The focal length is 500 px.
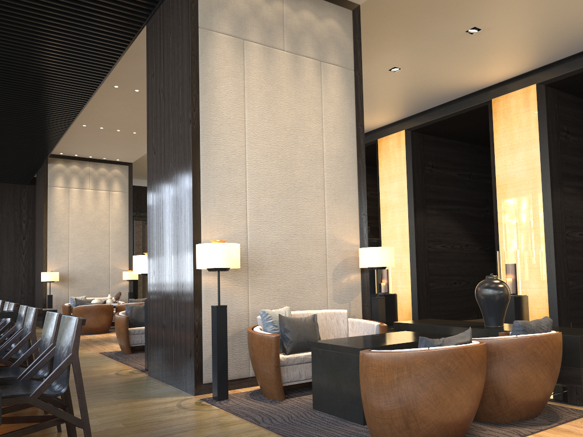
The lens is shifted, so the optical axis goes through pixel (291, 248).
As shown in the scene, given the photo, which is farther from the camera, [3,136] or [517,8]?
[3,136]

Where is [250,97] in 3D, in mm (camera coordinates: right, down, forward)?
(-408, -1497, 4983)

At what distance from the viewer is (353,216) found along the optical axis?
5637 mm

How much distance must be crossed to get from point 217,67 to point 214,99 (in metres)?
0.32

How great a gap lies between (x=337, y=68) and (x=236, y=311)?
295 cm

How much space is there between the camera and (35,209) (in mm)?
14616

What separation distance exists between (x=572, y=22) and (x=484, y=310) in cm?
468

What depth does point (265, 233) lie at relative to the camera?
4971 millimetres

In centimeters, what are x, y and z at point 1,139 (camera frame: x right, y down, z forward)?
(-574, -217, 999)

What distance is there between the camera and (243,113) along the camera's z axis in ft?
16.2

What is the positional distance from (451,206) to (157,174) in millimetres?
7866

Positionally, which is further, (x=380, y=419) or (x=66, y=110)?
(x=66, y=110)

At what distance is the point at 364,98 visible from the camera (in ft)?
31.2

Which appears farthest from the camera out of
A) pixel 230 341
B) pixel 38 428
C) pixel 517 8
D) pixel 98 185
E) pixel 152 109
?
pixel 98 185

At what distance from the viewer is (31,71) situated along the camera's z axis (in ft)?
22.8

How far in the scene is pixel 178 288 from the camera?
15.7ft

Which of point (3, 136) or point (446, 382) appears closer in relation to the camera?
point (446, 382)

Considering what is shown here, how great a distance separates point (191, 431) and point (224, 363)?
916 millimetres

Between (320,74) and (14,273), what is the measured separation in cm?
1221

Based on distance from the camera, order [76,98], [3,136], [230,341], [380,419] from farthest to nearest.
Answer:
[3,136] → [76,98] → [230,341] → [380,419]

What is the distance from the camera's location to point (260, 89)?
16.6 ft

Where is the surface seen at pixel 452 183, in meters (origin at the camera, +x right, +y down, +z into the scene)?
(3.65, -1.47, 11.45)

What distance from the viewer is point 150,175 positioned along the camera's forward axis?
553 cm
